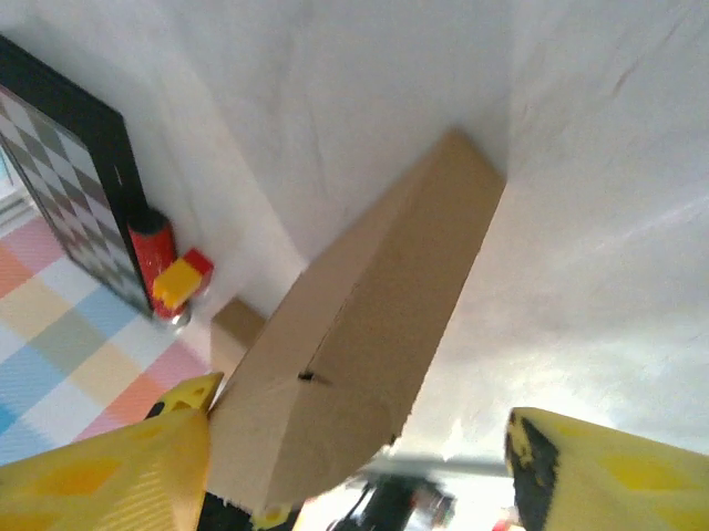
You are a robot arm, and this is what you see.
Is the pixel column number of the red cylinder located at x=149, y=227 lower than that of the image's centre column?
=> Yes
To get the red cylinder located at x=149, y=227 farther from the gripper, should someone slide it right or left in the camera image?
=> Left
